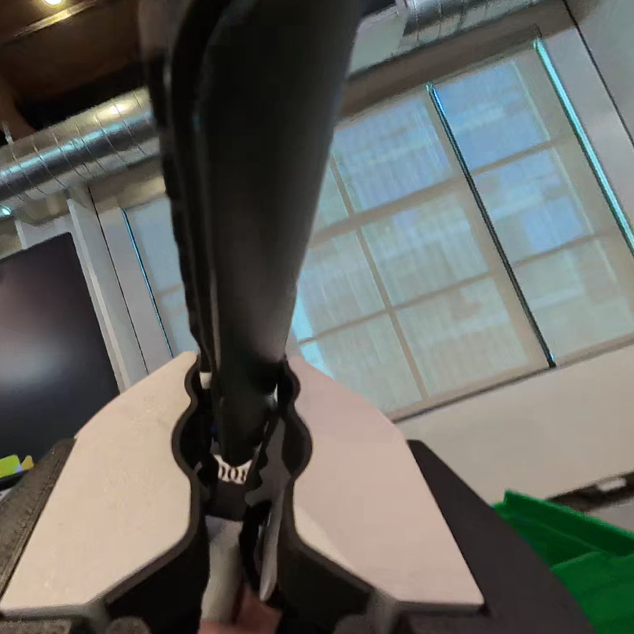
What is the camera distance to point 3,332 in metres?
1.42

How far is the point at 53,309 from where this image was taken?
144.4 centimetres

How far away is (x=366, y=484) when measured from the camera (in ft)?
0.27

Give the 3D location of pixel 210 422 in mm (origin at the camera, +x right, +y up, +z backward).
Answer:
(-32, -32, -128)

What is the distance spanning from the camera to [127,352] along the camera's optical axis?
267.4 centimetres

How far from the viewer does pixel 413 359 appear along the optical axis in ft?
9.92

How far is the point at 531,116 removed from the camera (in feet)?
11.22

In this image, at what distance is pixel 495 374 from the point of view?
118.61 inches

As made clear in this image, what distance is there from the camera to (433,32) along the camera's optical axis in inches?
108.05

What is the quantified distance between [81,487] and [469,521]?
6.8 cm

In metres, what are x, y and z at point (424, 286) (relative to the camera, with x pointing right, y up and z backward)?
(0.675, 0.154, -3.141)

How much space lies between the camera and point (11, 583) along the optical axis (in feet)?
0.18

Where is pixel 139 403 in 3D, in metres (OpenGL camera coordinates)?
(-0.041, -0.021, -0.097)
